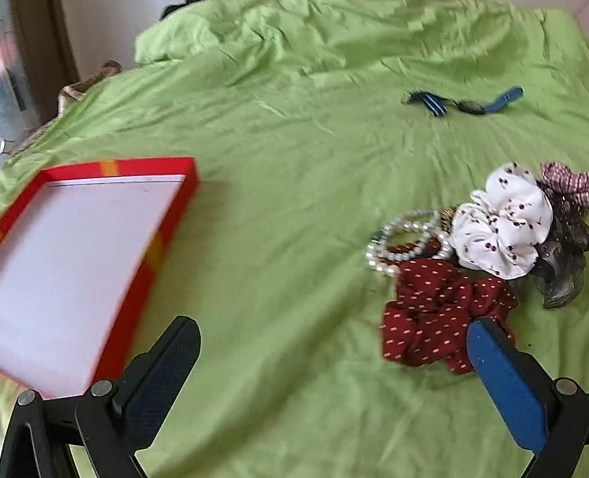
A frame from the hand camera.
- Is pixel <467, 471> more remote from the camera than pixel <184, 396>? Reply YES or NO.
= NO
- hey which is further back, pixel <301, 335> or pixel <431, 187>
= pixel <431, 187>
- What distance separates pixel <500, 255> from the camera in inches? Leave out the unit.
= 6.9
- Say the depth of pixel <315, 194>. I need it in inches. Leave out the unit.
= 11.7
